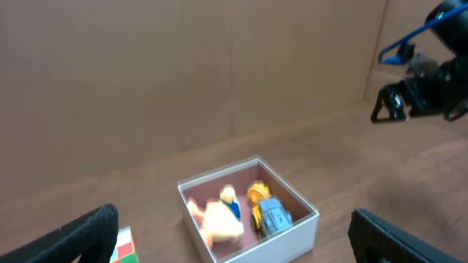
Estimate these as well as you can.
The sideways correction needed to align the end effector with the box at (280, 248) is 3 inches right.
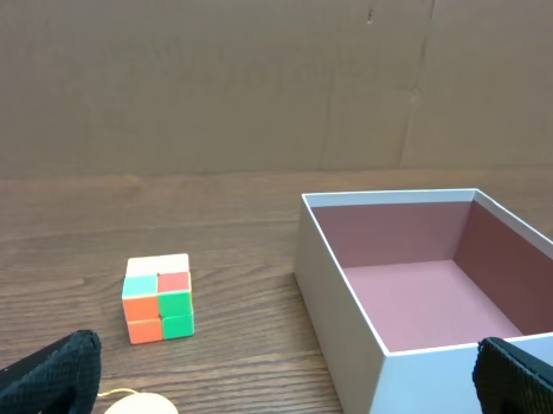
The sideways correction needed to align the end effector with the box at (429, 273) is 6 inches right.
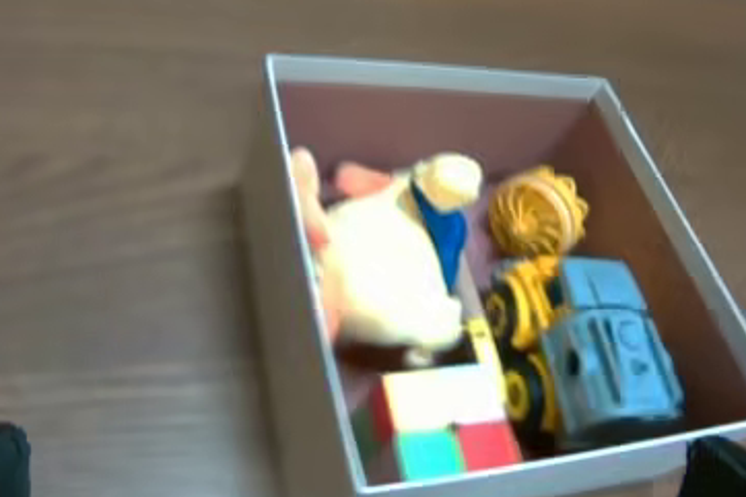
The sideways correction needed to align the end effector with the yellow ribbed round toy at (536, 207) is 4 inches right.
